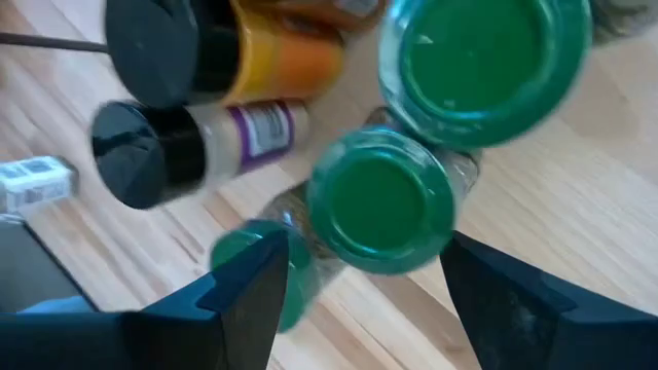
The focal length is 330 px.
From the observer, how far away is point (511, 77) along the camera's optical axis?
7.2 centimetres

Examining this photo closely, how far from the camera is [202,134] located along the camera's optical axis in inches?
5.67

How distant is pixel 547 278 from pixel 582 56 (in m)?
0.047

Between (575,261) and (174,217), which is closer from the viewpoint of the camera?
(575,261)

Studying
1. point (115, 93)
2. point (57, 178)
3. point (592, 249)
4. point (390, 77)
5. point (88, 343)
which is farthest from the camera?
point (57, 178)

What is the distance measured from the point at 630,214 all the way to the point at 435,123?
0.144 metres

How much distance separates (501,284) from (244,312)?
0.056m

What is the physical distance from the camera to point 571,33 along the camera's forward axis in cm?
6.6

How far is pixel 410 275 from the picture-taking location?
0.268 meters

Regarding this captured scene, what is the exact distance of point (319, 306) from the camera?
0.319 meters

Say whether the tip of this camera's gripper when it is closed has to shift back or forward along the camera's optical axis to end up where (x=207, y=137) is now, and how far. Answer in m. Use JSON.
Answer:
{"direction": "forward", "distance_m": 0.037}

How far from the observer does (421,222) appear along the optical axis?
9.1 centimetres

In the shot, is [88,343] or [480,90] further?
[480,90]

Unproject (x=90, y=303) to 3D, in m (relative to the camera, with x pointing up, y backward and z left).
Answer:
(-0.184, -0.512, 0.380)

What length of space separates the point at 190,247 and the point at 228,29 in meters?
0.308

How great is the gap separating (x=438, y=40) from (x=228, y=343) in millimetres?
78

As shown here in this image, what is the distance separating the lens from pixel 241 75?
0.444 ft

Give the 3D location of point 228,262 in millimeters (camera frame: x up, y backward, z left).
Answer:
(-18, -79, 25)

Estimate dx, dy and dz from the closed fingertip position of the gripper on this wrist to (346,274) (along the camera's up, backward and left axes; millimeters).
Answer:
(-60, -185, 0)

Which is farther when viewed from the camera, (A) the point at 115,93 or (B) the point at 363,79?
(A) the point at 115,93

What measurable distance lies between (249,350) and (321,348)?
0.962 feet

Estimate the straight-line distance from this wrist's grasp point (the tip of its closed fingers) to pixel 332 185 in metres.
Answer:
0.024

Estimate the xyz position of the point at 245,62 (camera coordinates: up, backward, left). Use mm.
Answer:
(49, -132, 36)

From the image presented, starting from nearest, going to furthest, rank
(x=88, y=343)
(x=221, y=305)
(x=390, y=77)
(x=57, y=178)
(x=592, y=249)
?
(x=88, y=343), (x=221, y=305), (x=390, y=77), (x=592, y=249), (x=57, y=178)

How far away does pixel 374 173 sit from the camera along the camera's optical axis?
0.093 metres

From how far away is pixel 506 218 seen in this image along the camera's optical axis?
184 mm

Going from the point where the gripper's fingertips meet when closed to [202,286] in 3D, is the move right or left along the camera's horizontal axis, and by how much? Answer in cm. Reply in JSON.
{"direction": "left", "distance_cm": 3.8}
